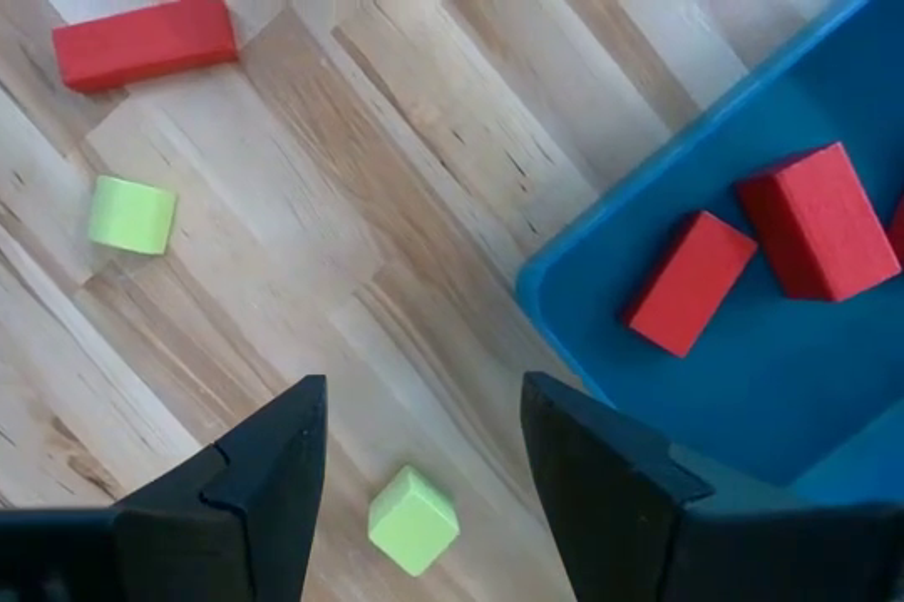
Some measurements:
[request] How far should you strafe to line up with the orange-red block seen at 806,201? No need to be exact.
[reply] 16 cm right.
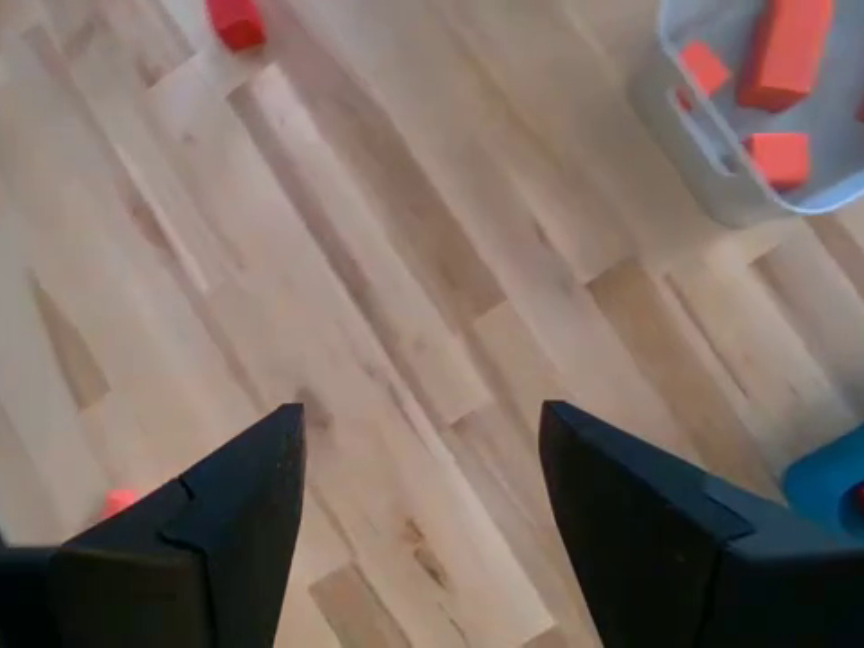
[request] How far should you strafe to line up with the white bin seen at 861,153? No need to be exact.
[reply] 29 cm right.
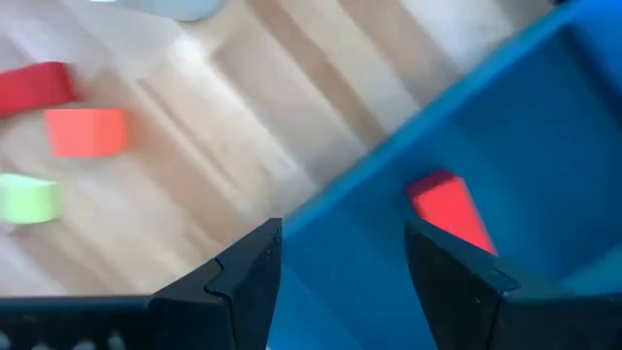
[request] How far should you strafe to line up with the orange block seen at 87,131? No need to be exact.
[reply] 15 cm left.
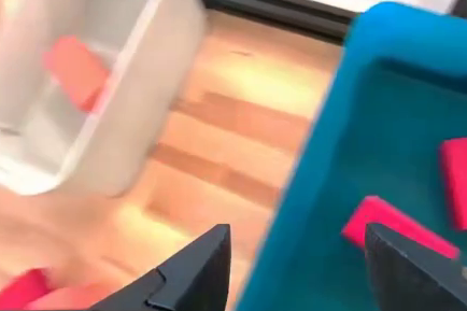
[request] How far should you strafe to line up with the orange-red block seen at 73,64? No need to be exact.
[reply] 17 cm left.
